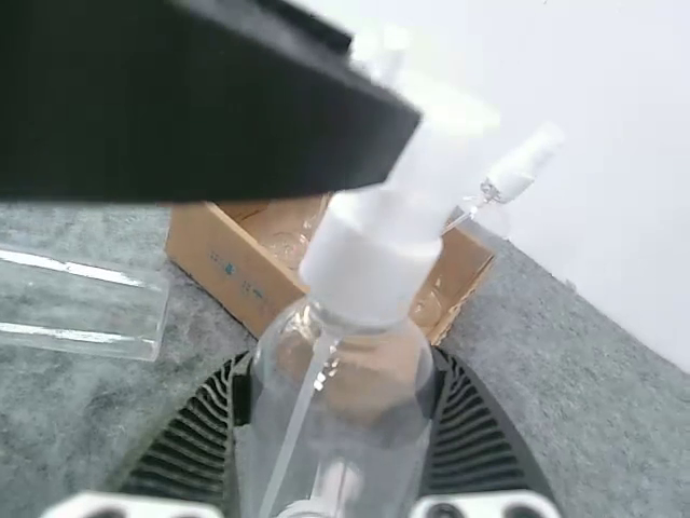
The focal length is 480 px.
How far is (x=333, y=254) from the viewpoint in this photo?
0.317 ft

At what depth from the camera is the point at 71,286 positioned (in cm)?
25.8

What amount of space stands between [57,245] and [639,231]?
44.5cm

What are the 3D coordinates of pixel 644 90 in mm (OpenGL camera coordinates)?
(232, 136, -390)

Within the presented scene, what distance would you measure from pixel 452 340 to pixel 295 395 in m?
0.256

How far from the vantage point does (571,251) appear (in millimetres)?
467

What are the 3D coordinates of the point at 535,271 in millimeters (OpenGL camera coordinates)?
(175, -11, -473)

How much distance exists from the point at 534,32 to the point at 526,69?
0.030 meters

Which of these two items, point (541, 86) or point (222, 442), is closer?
point (222, 442)

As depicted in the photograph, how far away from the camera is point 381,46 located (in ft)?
0.942

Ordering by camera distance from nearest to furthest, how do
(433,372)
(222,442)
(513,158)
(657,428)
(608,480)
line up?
(222,442), (433,372), (513,158), (608,480), (657,428)

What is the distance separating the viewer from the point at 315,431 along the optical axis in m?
0.111

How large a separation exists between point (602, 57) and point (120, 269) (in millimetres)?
395

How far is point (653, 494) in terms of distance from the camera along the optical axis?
0.321 meters

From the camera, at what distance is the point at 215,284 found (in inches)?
10.94

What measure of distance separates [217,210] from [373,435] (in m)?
0.174

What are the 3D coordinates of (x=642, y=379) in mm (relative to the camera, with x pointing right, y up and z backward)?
(242, -101, -412)

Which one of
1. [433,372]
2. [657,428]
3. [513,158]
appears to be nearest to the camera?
[433,372]

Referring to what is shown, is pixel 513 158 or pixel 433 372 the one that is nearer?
pixel 433 372

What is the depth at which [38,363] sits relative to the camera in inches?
8.76

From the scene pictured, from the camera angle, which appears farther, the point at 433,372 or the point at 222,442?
the point at 433,372

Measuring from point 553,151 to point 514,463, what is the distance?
0.223 metres

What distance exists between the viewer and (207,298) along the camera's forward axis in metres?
0.287
